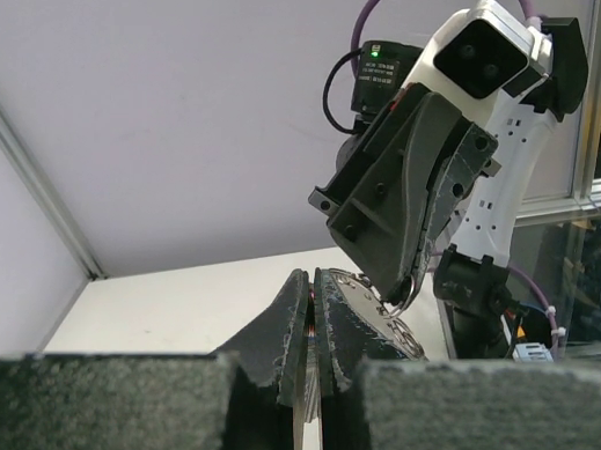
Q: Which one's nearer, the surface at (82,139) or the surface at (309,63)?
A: The surface at (309,63) sits closer.
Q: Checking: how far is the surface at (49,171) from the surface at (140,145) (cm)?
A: Around 21.4 centimetres, point to point.
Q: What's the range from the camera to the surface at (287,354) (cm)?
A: The surface at (287,354) sits about 7.9 centimetres away.
